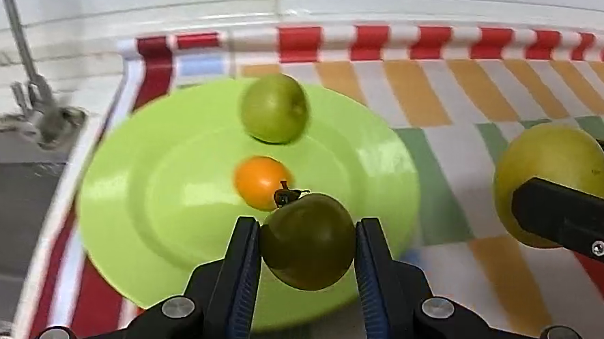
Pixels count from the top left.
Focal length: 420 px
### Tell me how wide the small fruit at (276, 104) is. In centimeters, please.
4.8 centimeters

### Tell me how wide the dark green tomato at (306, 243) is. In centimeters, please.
2.7 centimeters

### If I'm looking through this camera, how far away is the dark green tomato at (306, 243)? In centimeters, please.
11.1 centimeters

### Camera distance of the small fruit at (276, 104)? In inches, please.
11.2 inches

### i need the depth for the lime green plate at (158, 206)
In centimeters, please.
25.6 centimeters

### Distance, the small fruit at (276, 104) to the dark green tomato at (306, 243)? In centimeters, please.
18.1 centimeters

